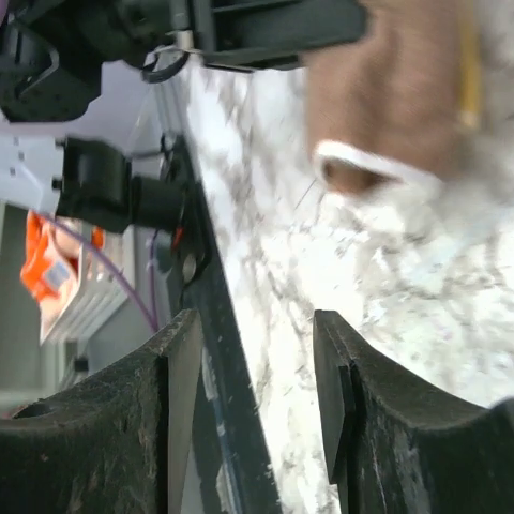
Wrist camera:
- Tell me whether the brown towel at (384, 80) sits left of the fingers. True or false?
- False
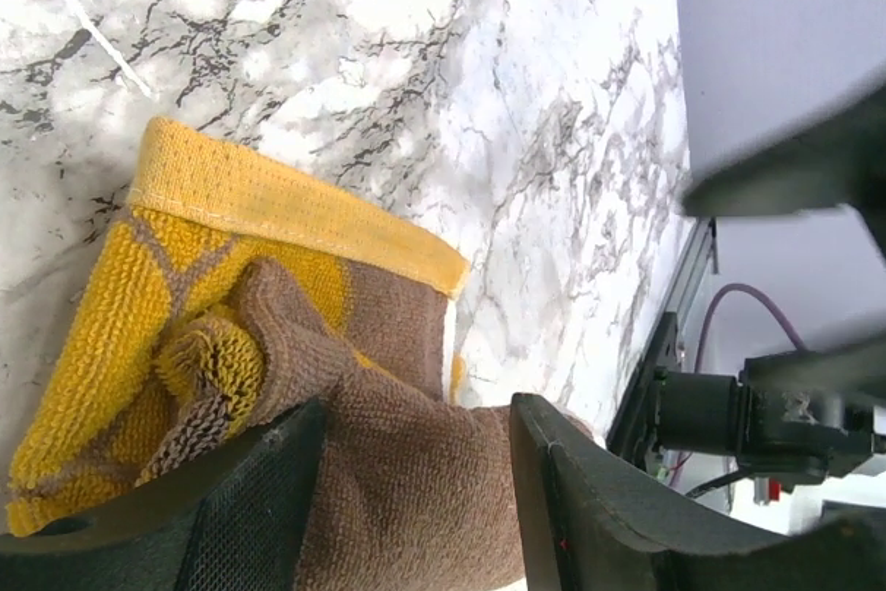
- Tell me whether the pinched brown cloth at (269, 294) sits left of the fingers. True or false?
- True
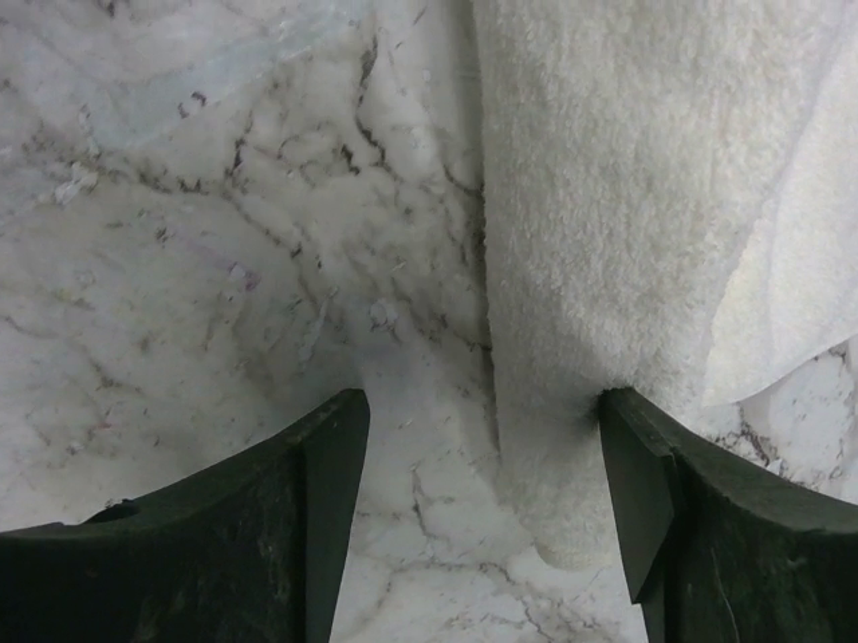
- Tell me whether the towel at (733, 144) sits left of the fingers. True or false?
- False
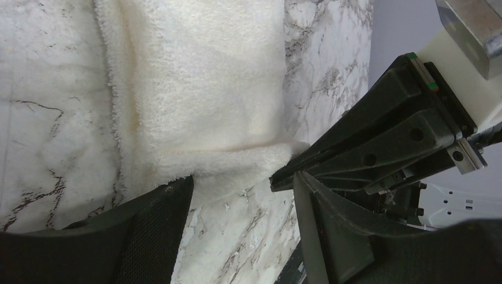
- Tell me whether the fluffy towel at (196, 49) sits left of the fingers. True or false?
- True
